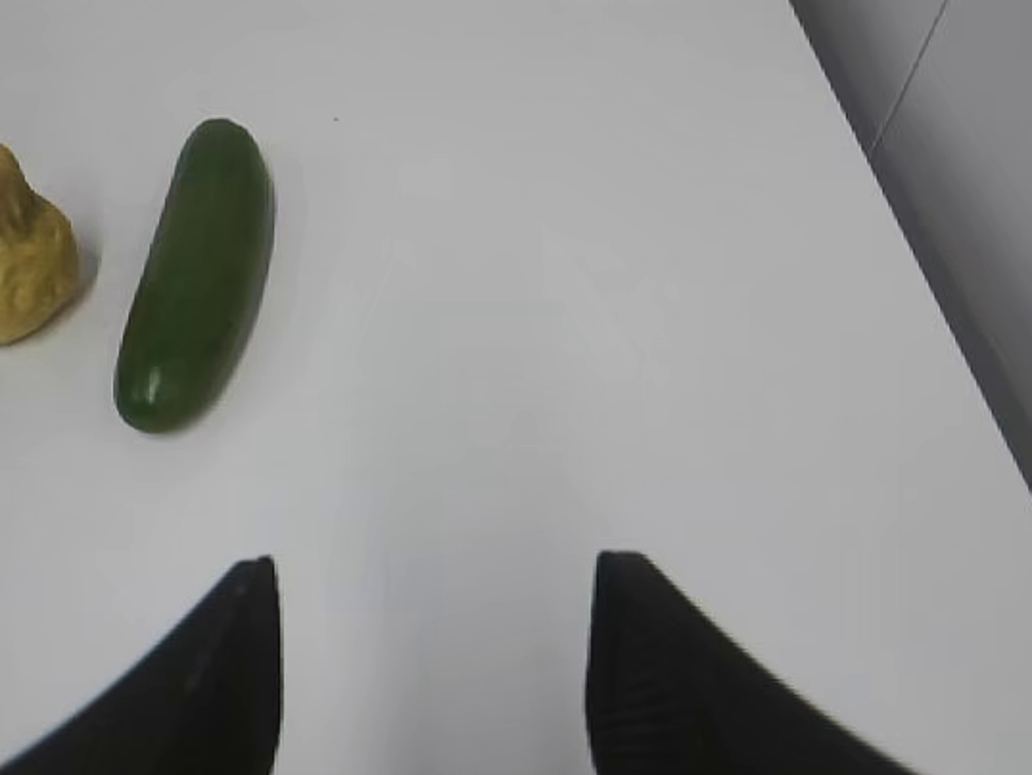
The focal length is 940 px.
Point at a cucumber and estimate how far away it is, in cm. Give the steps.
Position in the image: (196, 267)
Endpoints: (146, 263), (259, 299)
Apparent span = √((259 − 146)² + (299 − 263)²) = 119 px
True span ≈ 5.1 cm
Depth = focal length × true span ÷ apparent span = 940 × 5.1 ÷ 119 = 40.3 cm
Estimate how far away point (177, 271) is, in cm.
41.0
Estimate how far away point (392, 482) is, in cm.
39.3
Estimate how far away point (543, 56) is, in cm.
57.1
